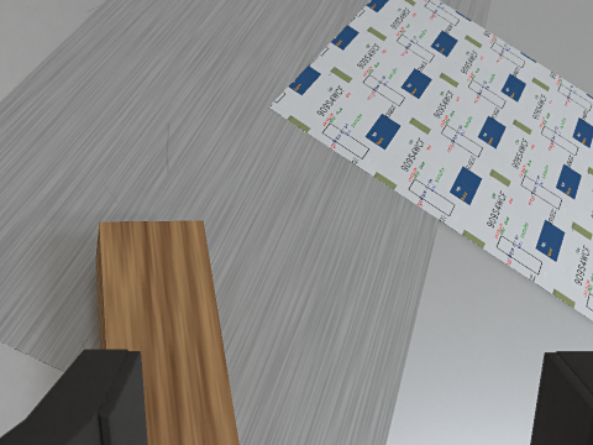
From the viewpoint, the surface at (428, 322) is farther than the block at (167, 326) by approximately 3.1 in.
The camera sees the surface at (426, 418) at a depth of 10.9 in.
The distance from the camera to the surface at (304, 79) exceeds that to the surface at (89, 101) by 2.5 in.
